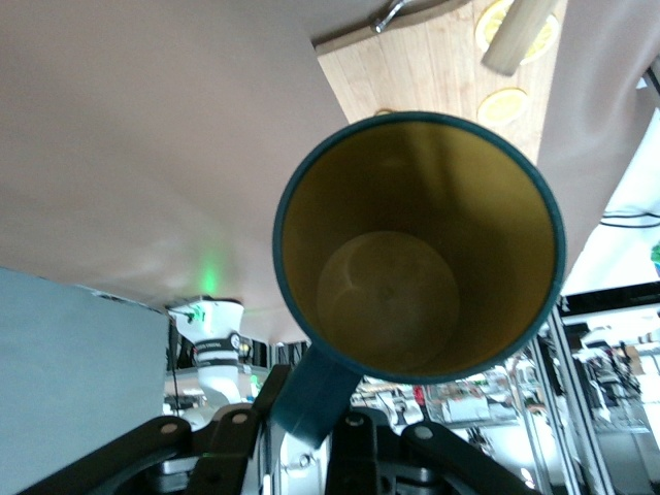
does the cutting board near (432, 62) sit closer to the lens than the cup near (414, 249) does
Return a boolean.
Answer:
False
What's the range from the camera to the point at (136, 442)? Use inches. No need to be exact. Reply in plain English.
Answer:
Along the camera's viewing axis, the point at (136, 442) is 4 in out.
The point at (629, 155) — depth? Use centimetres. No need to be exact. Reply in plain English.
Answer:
The depth of the point at (629, 155) is 64 cm.
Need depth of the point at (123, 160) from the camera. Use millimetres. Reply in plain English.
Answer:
Relative to the camera, the point at (123, 160) sits at a depth of 549 mm.
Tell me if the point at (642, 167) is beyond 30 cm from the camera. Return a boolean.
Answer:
True
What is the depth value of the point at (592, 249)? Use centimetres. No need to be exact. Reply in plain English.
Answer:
Measured from the camera, the point at (592, 249) is 104 cm away.
